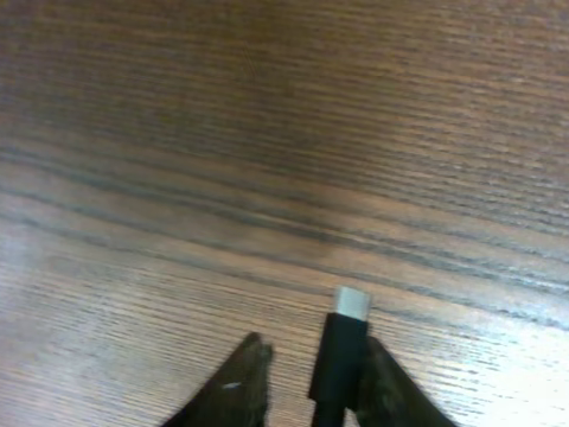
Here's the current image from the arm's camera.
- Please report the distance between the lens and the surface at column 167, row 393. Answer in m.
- Around 0.15 m.
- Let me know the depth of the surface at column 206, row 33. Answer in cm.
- 11 cm, roughly.
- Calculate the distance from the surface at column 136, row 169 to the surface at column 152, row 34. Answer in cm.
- Somewhere around 4 cm.
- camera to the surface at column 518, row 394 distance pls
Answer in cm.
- Roughly 12 cm.
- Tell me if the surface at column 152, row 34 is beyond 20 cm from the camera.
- No.
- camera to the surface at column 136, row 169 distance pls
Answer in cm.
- Roughly 13 cm from the viewpoint.
